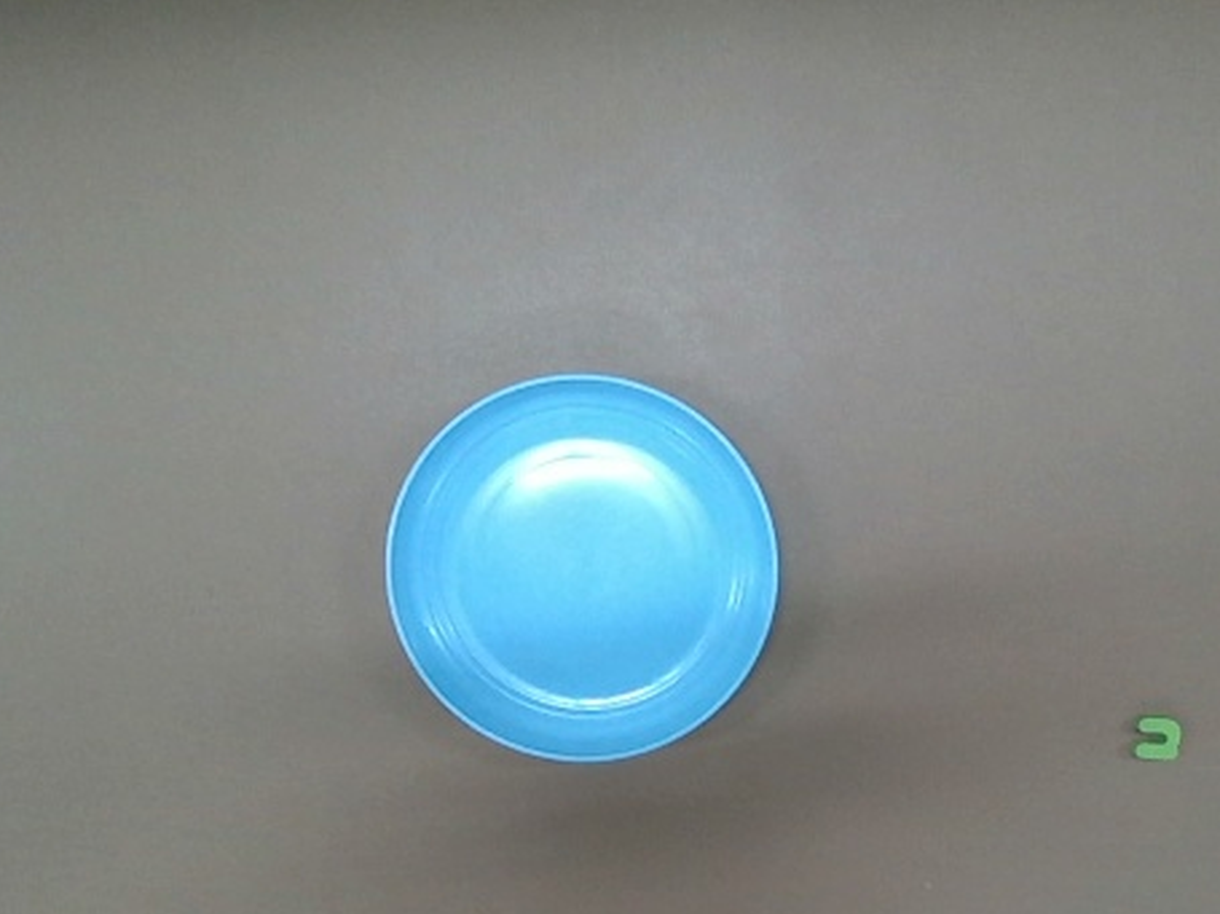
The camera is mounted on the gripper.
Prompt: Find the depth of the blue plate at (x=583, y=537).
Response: 54.3 cm

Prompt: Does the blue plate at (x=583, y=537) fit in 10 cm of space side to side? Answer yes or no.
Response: no

